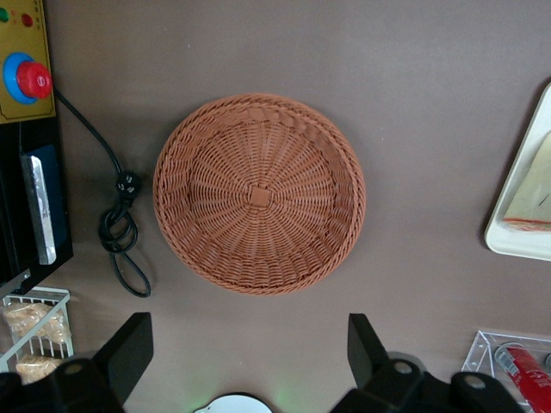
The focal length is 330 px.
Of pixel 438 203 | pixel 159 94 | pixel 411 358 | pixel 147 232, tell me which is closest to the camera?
pixel 159 94

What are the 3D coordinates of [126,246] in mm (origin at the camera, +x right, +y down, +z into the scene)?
(-246, 58, 542)

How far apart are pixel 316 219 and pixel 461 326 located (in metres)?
0.336

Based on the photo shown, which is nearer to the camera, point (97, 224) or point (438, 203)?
point (438, 203)

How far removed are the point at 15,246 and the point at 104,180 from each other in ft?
0.489

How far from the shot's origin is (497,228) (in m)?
0.511

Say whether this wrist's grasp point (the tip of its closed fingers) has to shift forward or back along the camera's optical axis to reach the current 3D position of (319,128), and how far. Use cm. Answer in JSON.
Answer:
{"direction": "forward", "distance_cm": 25.4}

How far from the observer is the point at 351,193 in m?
0.455

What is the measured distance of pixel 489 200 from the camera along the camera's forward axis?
49.9 centimetres

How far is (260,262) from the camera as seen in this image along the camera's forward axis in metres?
0.534

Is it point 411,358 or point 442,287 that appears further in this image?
point 411,358

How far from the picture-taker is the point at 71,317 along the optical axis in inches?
24.68

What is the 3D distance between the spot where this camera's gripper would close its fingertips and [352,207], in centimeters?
32.7

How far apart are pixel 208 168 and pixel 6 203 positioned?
24.9cm

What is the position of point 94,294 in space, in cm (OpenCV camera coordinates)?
(-33.4, 15.3, 60.5)

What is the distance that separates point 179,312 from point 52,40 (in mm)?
464

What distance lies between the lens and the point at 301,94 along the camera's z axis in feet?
1.501

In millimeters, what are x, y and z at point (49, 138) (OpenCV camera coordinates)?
(-324, -103, 470)

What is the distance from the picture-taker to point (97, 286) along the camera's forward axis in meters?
0.598

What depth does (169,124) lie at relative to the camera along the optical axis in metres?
0.483

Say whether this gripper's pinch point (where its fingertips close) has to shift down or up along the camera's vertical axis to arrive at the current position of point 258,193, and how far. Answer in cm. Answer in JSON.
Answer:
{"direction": "up", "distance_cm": 7.9}

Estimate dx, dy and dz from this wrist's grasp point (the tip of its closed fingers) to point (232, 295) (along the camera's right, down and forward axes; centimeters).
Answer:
(-6.9, 9.7, 42.5)

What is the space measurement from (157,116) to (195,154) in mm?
77

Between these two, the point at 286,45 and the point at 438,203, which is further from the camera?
the point at 438,203

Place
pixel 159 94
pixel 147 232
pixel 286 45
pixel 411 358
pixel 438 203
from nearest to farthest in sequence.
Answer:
pixel 286 45, pixel 159 94, pixel 438 203, pixel 147 232, pixel 411 358

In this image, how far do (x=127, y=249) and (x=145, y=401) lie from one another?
1.234 ft

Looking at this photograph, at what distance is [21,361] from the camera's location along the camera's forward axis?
2.069 feet
